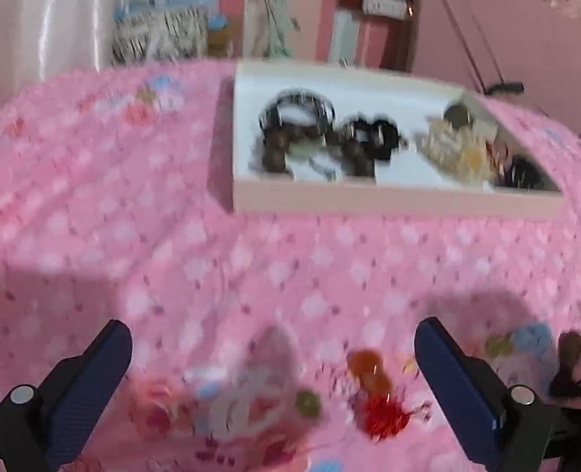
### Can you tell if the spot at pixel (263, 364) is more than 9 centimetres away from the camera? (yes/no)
yes

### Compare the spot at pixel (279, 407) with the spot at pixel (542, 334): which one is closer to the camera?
the spot at pixel (279, 407)

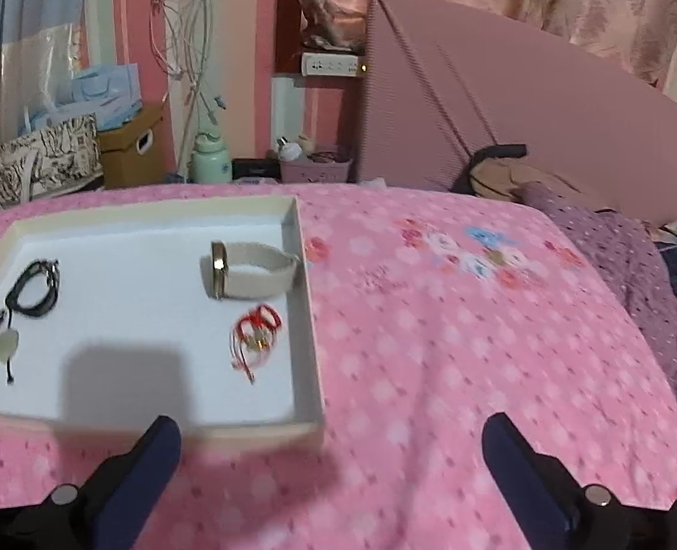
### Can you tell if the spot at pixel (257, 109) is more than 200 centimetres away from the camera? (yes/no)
no

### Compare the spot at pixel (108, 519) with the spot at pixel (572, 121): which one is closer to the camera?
the spot at pixel (108, 519)

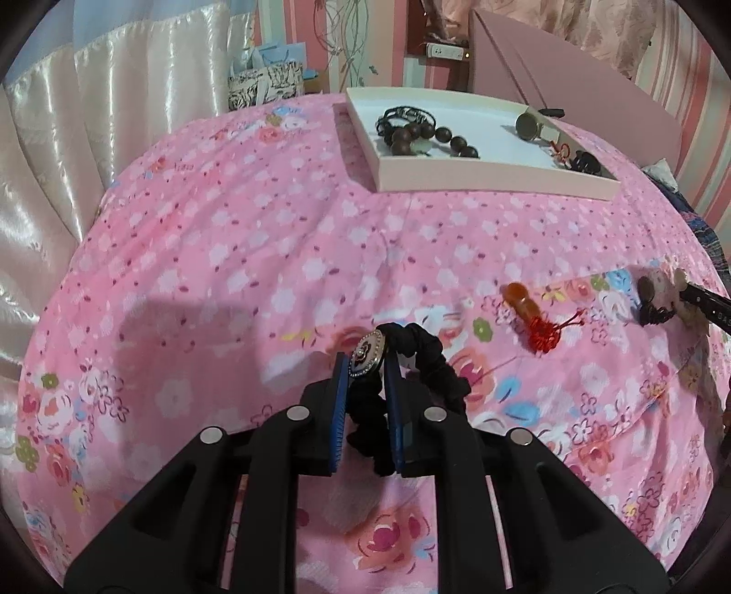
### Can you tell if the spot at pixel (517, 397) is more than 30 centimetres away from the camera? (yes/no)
no

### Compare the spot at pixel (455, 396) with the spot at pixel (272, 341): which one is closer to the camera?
the spot at pixel (455, 396)

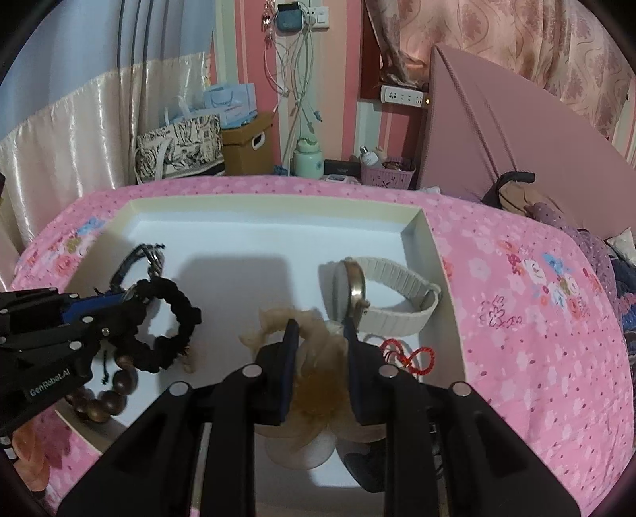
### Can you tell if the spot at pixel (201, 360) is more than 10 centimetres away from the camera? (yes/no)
yes

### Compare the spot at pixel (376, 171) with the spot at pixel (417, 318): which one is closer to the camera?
the spot at pixel (417, 318)

